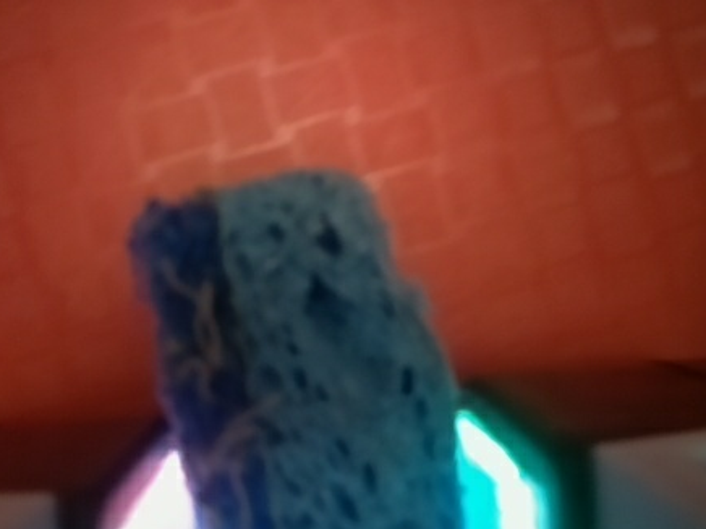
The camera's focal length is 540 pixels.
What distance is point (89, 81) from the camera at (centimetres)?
7.5
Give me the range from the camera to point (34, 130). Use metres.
0.075
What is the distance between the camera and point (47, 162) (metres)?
0.075
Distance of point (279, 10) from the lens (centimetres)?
7.8
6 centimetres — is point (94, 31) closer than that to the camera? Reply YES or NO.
NO.
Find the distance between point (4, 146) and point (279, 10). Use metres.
0.046
